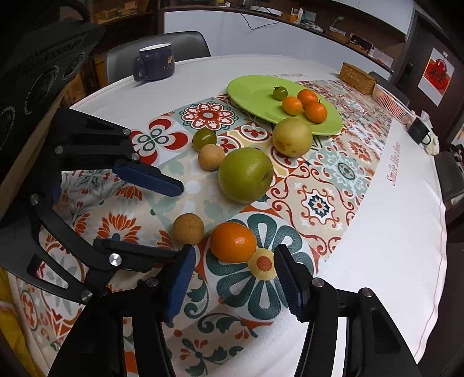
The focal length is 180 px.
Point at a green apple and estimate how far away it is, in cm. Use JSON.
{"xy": [245, 174], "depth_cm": 13.9}
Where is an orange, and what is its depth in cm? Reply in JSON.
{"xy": [232, 242], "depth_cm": 12.4}
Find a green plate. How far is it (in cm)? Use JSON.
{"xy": [252, 92], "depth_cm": 29.7}
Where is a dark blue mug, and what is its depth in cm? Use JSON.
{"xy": [153, 64], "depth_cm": 28.3}
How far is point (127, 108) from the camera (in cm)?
25.1
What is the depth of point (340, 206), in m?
0.18
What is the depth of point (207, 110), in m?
0.26
